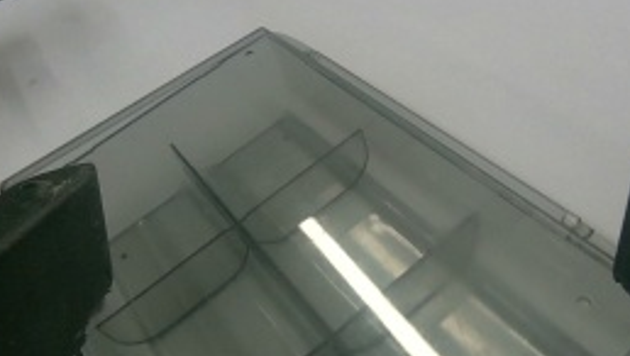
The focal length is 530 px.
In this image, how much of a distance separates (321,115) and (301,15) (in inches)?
3.63

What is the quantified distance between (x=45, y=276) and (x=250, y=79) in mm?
174

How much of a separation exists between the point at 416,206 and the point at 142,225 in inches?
4.78

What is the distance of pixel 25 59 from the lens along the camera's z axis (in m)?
0.369

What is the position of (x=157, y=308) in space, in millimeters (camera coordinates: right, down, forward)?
(-58, 49, 197)

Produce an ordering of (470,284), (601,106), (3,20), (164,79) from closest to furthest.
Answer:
1. (470,284)
2. (601,106)
3. (164,79)
4. (3,20)

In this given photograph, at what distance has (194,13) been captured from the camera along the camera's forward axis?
351mm

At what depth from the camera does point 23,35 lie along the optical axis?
39.5cm

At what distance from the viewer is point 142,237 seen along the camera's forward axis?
23.4 cm

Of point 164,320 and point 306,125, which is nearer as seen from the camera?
point 164,320

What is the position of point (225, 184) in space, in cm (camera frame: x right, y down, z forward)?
(-4.0, 0.3, 24.1)

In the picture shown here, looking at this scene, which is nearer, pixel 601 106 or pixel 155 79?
pixel 601 106

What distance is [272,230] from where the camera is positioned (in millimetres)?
217

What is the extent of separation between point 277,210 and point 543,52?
5.60 inches

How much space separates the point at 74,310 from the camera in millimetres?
78

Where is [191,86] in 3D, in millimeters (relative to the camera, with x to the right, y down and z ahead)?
(-51, -38, 220)

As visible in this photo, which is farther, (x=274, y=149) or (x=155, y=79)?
(x=155, y=79)

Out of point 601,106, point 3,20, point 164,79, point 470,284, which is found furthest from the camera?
point 3,20

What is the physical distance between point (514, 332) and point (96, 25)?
339 millimetres

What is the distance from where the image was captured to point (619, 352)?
0.155 metres

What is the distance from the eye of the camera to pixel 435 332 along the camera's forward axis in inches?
6.79

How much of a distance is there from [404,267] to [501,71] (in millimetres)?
110

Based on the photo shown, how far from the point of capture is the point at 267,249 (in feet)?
0.693
